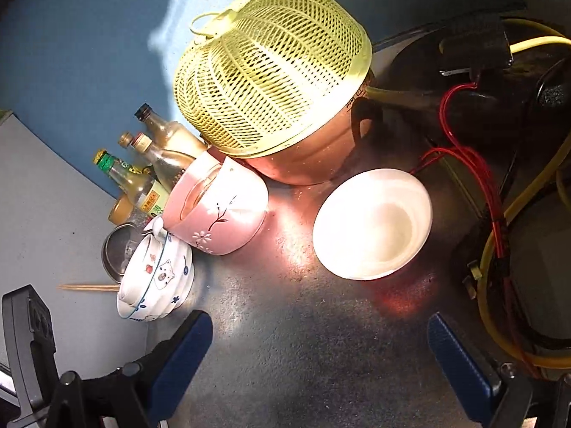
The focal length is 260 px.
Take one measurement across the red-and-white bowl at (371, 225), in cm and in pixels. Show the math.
Real size ~ 10.9 cm
Edges: (319, 260), (425, 189)
Apparent size = sqrt((425 - 319)**2 + (260 - 189)**2) = 128 px
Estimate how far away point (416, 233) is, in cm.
20.7
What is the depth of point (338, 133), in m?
0.261
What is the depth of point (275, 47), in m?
0.171
